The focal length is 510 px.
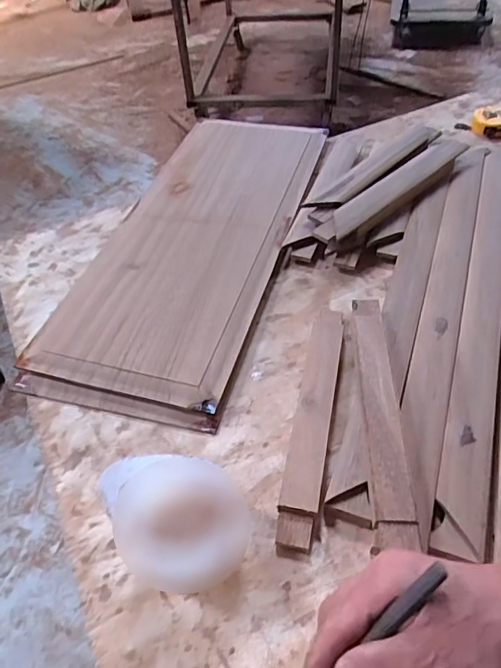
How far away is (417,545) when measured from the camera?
0.43m

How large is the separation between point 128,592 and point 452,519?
30.4 centimetres

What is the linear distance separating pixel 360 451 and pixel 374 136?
0.66 m

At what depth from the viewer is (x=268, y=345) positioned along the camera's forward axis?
65.3 cm

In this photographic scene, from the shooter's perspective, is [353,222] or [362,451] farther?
[353,222]

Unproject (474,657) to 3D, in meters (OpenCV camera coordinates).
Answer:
(0.114, 0.166, 0.260)

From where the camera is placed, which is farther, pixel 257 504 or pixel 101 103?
pixel 101 103

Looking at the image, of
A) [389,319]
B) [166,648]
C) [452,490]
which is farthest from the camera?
[389,319]

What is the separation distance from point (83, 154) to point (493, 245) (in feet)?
6.71

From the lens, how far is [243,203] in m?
0.83

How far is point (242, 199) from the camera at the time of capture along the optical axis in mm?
841

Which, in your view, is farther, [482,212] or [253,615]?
[482,212]

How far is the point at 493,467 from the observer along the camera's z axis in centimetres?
49.7

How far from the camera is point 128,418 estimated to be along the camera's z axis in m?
0.58

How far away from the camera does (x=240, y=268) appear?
2.402 feet

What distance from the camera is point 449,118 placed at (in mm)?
1007

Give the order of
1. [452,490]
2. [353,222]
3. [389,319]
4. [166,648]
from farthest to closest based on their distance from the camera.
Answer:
[353,222], [389,319], [452,490], [166,648]

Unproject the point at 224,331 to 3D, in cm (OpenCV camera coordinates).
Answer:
(-3.3, -0.3, 65.3)

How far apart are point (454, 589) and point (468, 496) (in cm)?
22.1

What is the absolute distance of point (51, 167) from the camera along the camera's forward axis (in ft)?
7.36

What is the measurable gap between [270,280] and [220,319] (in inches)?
4.30

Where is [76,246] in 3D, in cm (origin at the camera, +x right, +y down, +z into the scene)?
(-27.4, -13.7, 79.7)

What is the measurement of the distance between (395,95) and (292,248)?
2087 mm
